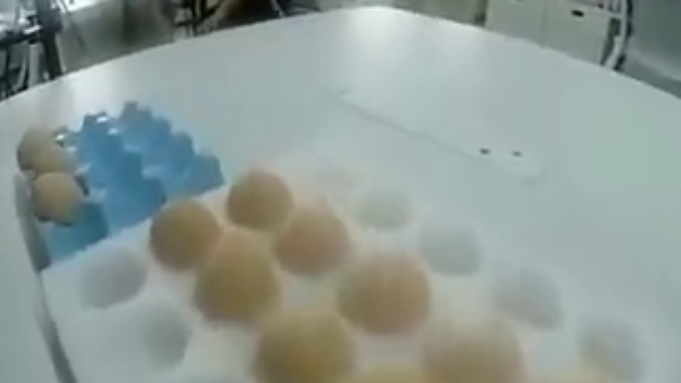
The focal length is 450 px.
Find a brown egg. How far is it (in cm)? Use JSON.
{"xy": [383, 293], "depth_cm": 20.3}
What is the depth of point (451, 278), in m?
0.233
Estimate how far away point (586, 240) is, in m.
0.322
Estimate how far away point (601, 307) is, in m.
0.222
